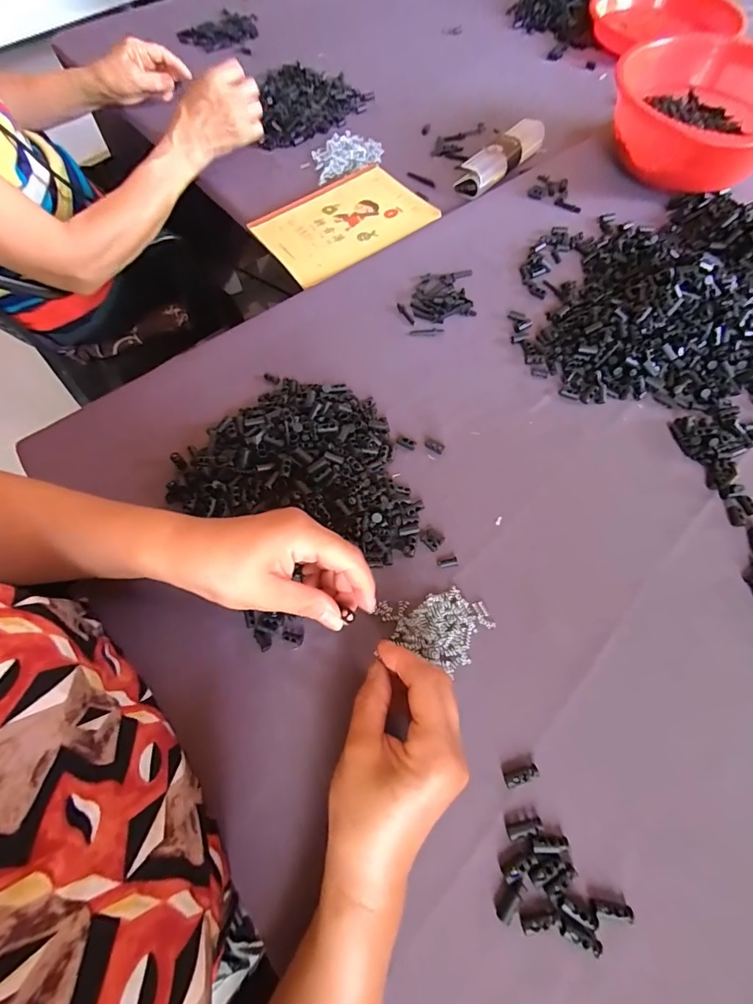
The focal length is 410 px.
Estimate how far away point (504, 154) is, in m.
0.562
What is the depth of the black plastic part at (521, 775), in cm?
29.5
